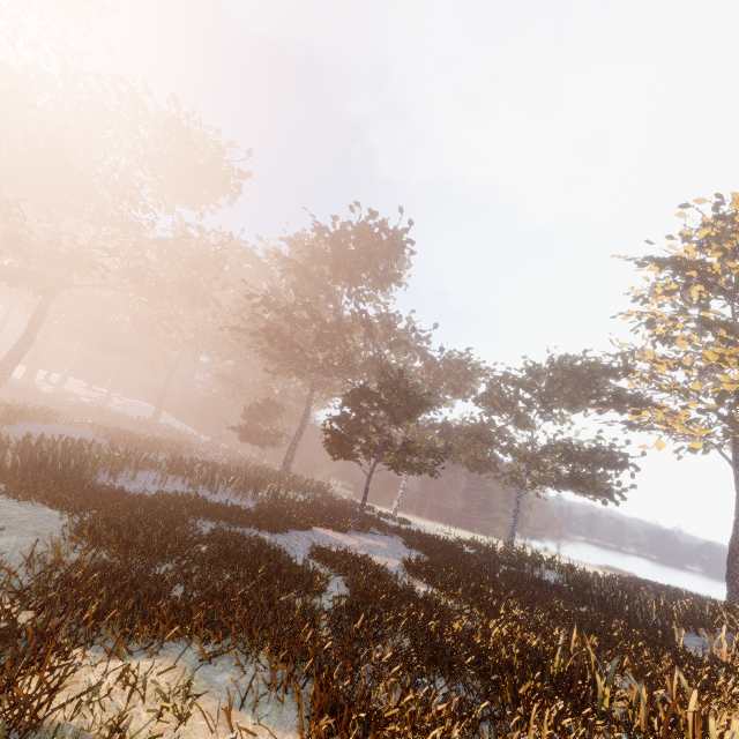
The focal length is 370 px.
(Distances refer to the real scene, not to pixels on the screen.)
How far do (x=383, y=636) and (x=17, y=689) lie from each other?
5685 mm

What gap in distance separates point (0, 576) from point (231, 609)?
3502mm

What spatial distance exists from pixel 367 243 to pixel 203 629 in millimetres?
34430

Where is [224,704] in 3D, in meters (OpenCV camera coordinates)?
(-1.77, 4.09, 4.50)

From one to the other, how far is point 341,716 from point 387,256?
35412 millimetres

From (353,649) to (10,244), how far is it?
37.1m

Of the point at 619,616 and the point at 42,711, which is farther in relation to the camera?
the point at 619,616

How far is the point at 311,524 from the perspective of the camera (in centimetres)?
1603

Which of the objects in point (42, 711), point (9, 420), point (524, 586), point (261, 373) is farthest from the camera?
point (261, 373)

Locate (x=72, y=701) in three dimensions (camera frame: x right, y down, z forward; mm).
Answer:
(-3049, 3404, 3789)

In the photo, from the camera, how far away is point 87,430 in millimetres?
35688

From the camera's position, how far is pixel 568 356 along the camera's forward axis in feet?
113

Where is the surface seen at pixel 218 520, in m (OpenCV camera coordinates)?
(-5.32, 5.32, 13.04)

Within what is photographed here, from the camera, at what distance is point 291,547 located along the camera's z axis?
12547 mm

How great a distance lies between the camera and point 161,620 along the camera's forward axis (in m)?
5.44

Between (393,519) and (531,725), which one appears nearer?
(531,725)

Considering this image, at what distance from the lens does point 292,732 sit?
4.35 metres

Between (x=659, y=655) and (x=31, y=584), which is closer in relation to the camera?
(x=31, y=584)

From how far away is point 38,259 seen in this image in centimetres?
3162

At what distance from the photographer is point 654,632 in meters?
13.4

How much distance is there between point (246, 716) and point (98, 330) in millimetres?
66633

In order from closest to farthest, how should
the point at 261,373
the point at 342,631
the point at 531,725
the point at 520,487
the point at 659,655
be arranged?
1. the point at 531,725
2. the point at 342,631
3. the point at 659,655
4. the point at 520,487
5. the point at 261,373

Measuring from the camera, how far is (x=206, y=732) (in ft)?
13.2
